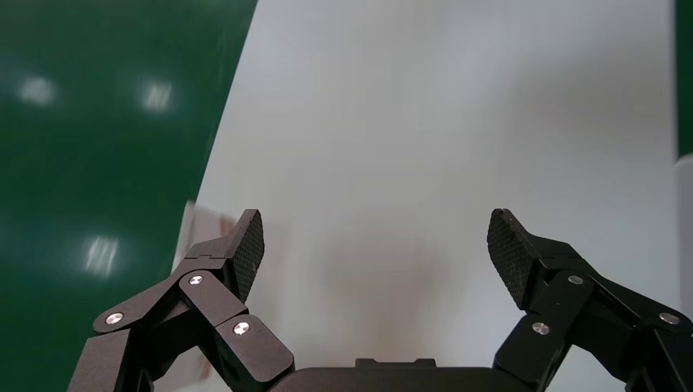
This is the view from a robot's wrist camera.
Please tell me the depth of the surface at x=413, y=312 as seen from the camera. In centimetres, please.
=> 41.9
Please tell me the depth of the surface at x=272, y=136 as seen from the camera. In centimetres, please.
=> 48.8
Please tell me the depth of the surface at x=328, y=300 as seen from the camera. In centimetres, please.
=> 43.0
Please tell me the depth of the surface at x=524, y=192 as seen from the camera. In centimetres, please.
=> 44.0
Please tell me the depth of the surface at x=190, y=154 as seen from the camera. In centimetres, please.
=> 49.3
